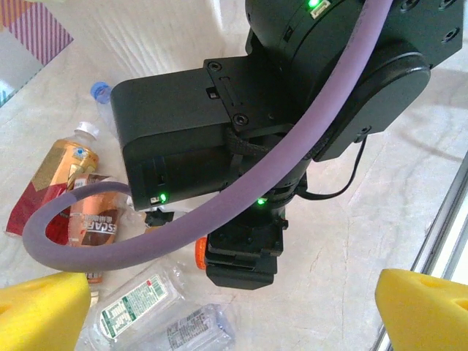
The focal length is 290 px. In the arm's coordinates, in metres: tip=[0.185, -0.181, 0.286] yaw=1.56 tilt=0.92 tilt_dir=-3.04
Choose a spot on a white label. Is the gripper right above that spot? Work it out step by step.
White label: at (139, 303)
Where the gripper would land: (265, 307)
Error right in the image ≈ -0.129 m
Error up in the image ≈ 0.003 m
Image right, in the arm's axes = (cos(yaw), sin(yaw)) = (cos(1.56), sin(1.56)) = (0.011, 1.000)
Image up, in the arm's axes = (-sin(yaw), cos(yaw)) = (-1.000, 0.011)
Move = error right × image right + error up × image up = -0.129 × (0.011, 1.000) + 0.003 × (-1.000, 0.011) = (-0.004, -0.129) m
New position = tip + move = (0.185, -0.181) + (-0.004, -0.129) = (0.181, -0.310) m
Length of the move = √((-0.004)² + (-0.129)²) = 0.129 m
Lined up (within 0.02 m)? 0.129 ≥ 0.02, so no
